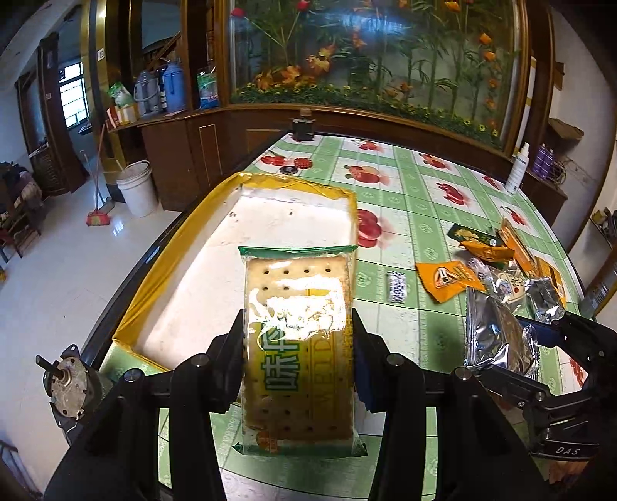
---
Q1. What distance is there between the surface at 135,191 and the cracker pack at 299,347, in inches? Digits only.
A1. 75.2

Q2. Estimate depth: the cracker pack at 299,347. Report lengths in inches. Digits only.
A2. 3.6

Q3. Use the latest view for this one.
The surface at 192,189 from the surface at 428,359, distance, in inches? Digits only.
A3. 64.0

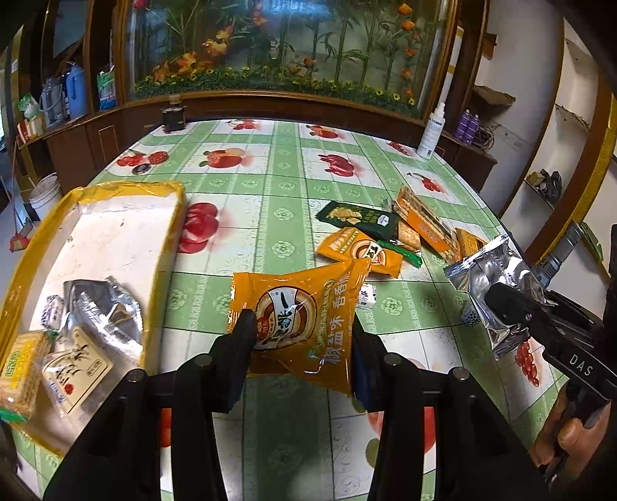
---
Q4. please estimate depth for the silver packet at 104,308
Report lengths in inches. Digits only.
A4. 5.6

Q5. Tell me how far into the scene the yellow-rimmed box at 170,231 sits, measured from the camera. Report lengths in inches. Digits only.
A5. 7.5

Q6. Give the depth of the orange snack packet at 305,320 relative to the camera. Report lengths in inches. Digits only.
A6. 4.4

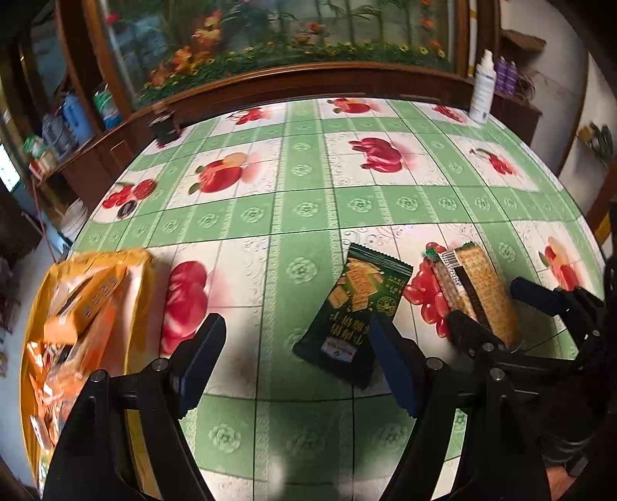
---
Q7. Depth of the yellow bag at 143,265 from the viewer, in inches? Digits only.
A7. 6.2

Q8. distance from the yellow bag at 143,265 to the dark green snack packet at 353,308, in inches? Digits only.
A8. 6.2

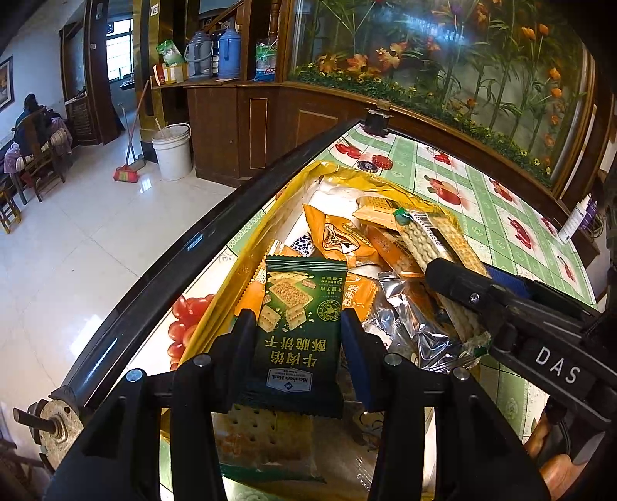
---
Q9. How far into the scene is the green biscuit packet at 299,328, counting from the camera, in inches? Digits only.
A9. 4.6

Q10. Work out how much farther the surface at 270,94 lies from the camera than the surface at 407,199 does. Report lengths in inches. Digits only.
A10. 34.7

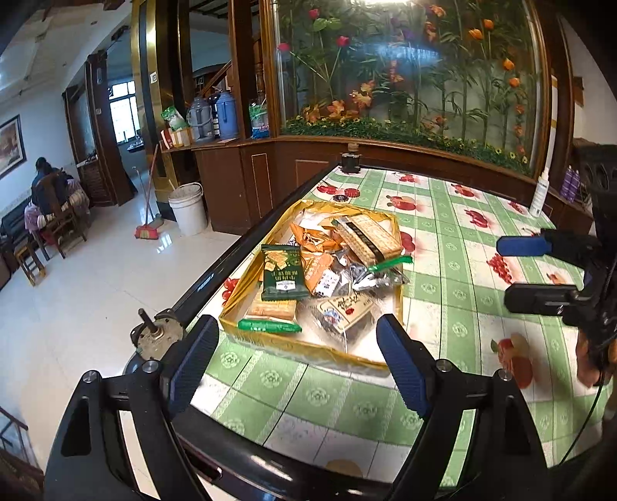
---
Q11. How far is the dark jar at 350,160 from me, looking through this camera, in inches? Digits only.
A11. 27.0

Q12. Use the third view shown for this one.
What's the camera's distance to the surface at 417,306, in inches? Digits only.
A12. 5.9

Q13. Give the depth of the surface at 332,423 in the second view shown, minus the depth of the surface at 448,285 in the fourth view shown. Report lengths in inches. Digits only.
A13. 1.3

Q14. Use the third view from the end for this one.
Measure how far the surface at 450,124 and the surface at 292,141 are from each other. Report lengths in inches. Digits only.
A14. 11.8

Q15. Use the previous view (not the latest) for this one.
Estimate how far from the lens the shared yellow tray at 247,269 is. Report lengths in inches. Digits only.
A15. 6.4

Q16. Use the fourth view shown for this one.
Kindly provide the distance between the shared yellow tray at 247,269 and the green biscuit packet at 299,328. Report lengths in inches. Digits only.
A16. 2.5

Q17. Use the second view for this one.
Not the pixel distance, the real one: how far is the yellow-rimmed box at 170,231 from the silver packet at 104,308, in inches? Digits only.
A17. 3.6

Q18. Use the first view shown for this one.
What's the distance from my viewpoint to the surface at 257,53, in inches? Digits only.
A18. 39.5

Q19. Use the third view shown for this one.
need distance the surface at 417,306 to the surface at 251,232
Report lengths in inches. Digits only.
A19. 6.0

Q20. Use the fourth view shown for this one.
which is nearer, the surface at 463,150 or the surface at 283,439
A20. surface at 283,439

